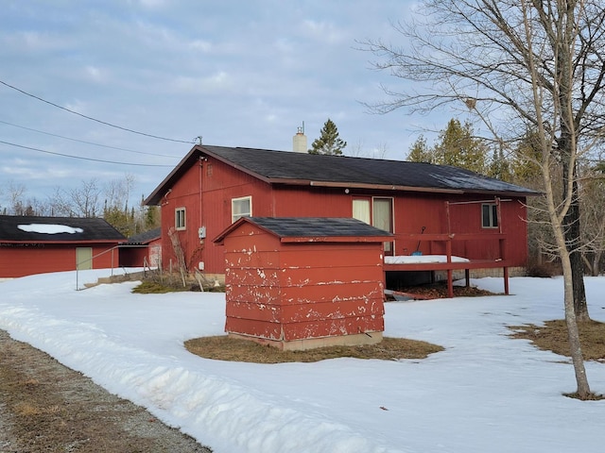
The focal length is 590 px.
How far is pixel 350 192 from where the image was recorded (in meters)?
18.1

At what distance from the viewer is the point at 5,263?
1161 inches

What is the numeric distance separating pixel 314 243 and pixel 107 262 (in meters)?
27.1

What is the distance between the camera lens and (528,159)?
21.6ft

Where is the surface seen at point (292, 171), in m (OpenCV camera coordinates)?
(-0.29, -1.63, 17.42)

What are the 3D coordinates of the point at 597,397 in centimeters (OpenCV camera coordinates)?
(298, 173, 595)

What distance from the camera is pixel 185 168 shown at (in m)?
21.5

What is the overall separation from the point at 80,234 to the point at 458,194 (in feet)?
69.6

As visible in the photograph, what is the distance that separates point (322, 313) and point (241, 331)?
1388 millimetres

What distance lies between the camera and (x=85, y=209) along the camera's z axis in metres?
70.1

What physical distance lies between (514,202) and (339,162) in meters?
7.12

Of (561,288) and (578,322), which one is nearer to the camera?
(578,322)

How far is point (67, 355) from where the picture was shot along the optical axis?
856 cm

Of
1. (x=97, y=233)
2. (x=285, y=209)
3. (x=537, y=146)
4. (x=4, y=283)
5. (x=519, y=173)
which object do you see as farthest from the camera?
(x=519, y=173)

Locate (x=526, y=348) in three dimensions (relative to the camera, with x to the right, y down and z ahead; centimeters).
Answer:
(348, 190, 919)

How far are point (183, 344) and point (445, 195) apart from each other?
43.8 feet

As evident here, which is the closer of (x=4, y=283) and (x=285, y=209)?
(x=285, y=209)

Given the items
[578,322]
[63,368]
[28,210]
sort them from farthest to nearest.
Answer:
1. [28,210]
2. [578,322]
3. [63,368]

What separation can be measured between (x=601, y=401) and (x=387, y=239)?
4.25 m

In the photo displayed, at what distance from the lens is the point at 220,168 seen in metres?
19.3

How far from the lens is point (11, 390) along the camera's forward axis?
6613 mm

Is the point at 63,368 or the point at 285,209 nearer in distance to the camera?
the point at 63,368

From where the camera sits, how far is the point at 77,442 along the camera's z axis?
4.75 metres
